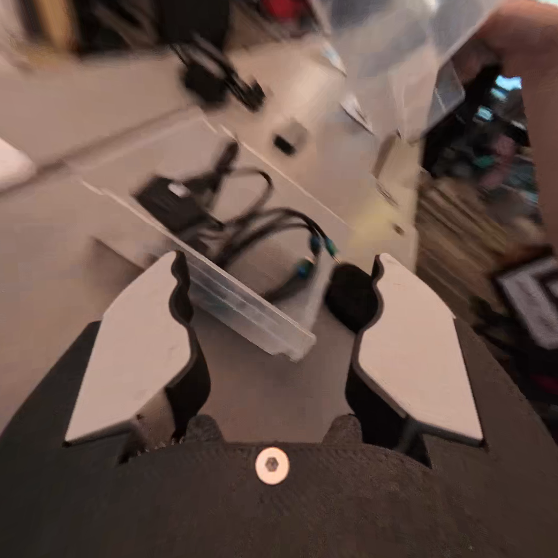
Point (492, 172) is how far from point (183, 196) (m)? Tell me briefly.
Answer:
About 4.970 m apart.
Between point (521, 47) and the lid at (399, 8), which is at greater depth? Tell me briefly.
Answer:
Point (521, 47), by depth.
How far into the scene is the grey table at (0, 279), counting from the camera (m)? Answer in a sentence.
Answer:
The depth is 0.267 m.
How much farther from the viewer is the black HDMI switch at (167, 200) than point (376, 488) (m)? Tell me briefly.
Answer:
Just about 0.230 m.
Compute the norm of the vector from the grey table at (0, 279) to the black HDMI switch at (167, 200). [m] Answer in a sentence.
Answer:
It comes to 0.171 m.
